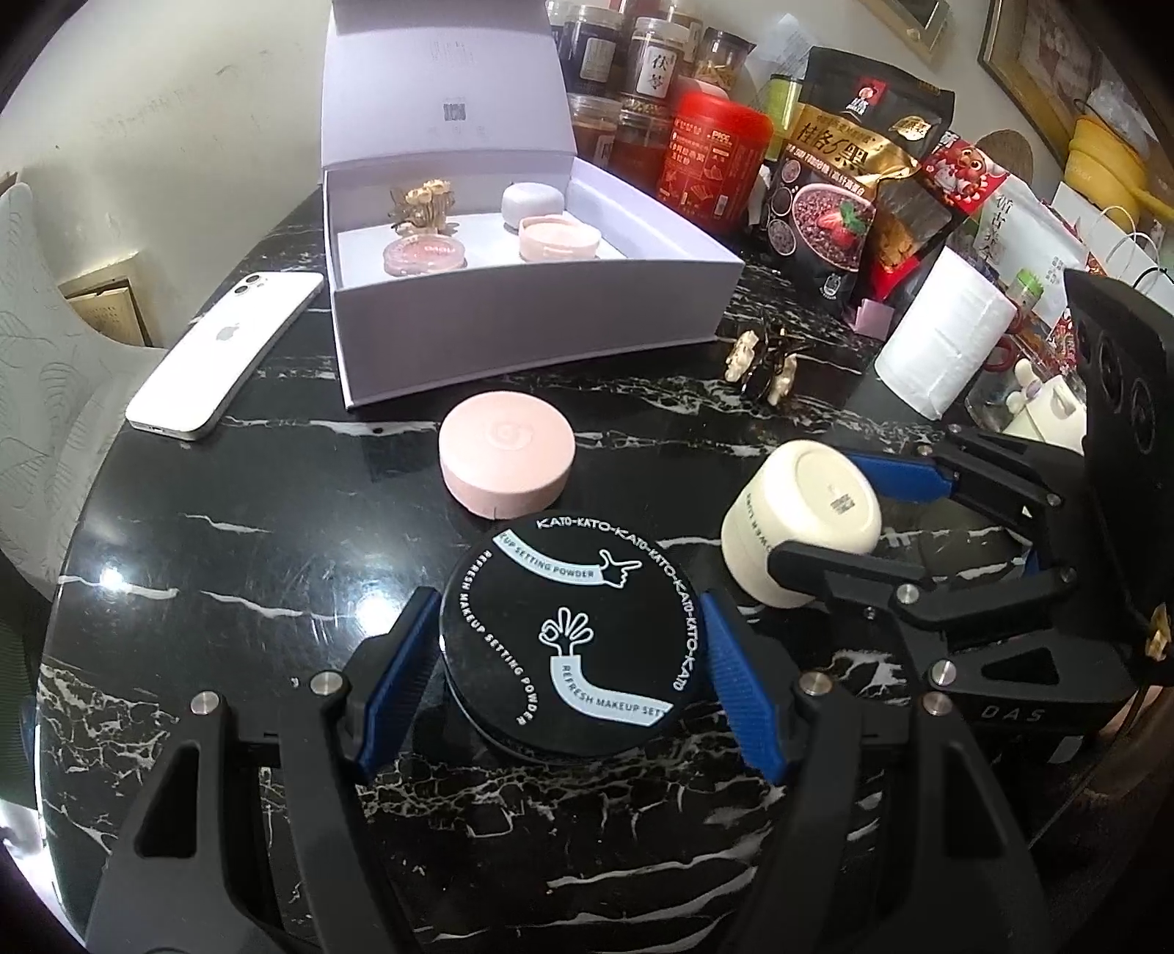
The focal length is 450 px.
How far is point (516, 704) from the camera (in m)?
0.086
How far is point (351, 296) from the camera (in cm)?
14.6
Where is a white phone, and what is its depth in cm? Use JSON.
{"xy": [266, 293], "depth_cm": 22.1}
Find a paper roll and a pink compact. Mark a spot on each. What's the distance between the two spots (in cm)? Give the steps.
Paper roll: pixel (935, 379), depth ~ 26.7 cm
Pink compact: pixel (507, 448), depth ~ 15.8 cm
Offset across the image ~ 32.0 cm
Depth offset = 26.7 - 15.8 = 10.9 cm
Total distance = sqrt(offset across the image**2 + depth offset**2) = sqrt(32.0**2 + 10.9**2) = 33.8 cm
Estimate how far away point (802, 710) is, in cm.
6.7
